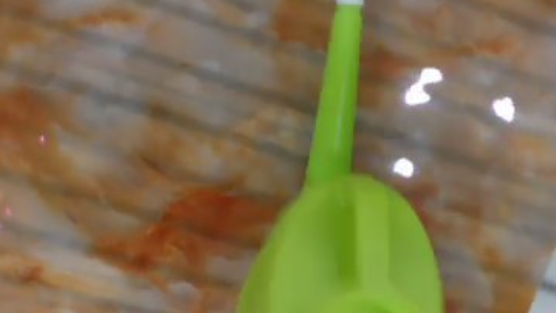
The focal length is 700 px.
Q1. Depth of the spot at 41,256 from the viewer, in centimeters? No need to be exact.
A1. 57 centimeters

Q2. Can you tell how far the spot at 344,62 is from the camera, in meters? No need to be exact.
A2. 0.47 meters

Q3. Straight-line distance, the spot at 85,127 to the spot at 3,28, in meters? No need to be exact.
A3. 0.09 meters

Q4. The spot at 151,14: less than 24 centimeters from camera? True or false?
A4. False

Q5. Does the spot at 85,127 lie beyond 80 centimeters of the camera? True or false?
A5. False

